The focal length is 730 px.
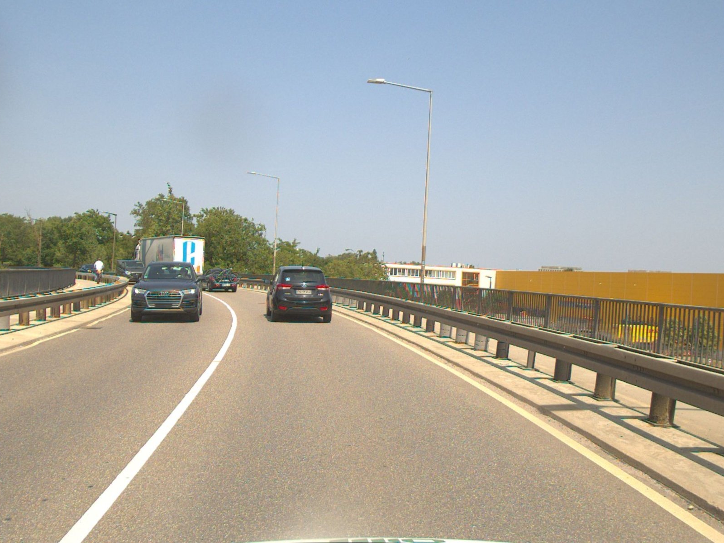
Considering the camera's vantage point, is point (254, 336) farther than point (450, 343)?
Yes

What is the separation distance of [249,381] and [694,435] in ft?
18.6

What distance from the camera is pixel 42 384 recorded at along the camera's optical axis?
31.1 ft

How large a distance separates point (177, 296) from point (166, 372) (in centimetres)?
1043

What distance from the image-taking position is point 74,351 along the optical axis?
13398 mm

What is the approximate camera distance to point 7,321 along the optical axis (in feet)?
50.2

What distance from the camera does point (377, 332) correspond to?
18363 mm

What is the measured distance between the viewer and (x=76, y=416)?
763 cm

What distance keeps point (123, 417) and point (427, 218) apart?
902 inches

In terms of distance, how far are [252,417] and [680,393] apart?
13.5ft

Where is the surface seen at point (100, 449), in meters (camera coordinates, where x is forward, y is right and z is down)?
(6.21, -2.24, 1.45)

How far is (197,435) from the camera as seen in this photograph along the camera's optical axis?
685 cm

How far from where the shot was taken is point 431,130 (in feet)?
97.6

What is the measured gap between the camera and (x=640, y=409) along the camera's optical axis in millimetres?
7912

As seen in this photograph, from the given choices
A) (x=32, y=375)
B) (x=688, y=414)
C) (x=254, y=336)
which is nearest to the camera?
(x=688, y=414)

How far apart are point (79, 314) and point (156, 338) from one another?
6216 mm

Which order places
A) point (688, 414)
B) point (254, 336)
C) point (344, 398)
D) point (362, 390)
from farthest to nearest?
point (254, 336) → point (362, 390) → point (344, 398) → point (688, 414)

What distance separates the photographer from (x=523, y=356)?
42.3ft

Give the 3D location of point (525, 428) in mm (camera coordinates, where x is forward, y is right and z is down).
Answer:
(7199, 1601, 1466)

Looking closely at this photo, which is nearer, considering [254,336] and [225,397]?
[225,397]

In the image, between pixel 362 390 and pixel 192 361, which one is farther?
pixel 192 361

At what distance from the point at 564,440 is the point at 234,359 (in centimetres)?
690

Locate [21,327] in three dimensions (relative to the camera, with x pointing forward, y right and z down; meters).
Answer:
(16.43, -7.73, 1.21)
